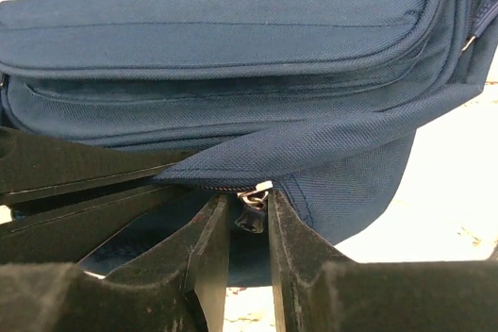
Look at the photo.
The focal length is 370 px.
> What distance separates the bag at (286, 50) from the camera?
Somewhere near 148 millimetres.
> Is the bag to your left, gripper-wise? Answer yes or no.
No.
